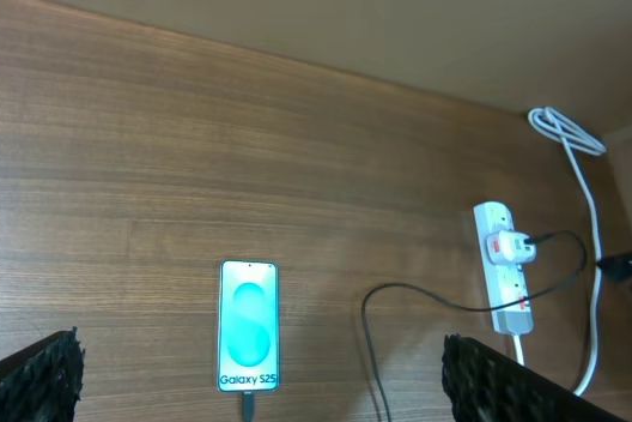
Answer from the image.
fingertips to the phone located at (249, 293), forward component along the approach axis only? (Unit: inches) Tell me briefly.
12 in.
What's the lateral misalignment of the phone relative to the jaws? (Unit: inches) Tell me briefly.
Roughly 1 in left.
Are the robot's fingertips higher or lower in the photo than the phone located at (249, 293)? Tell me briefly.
In the photo, the robot's fingertips appear lower than the phone located at (249, 293).
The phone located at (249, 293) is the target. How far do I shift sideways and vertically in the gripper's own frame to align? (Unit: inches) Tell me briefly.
It's 1 in left and 8 in down.
